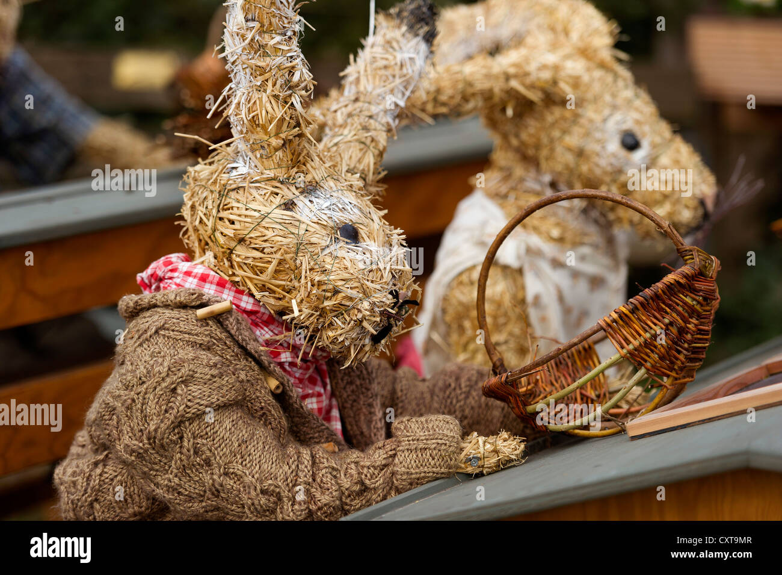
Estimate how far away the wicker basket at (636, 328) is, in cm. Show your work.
Endpoints: (597, 190), (597, 437)
Real span ≈ 30.2 cm
Span in pixels = 437 - 190 = 247 px
Focal length ≈ 2210 px
Distance = focal length · real span / span in pixels = 2210 · 30.2 / 247 = 270.2 cm
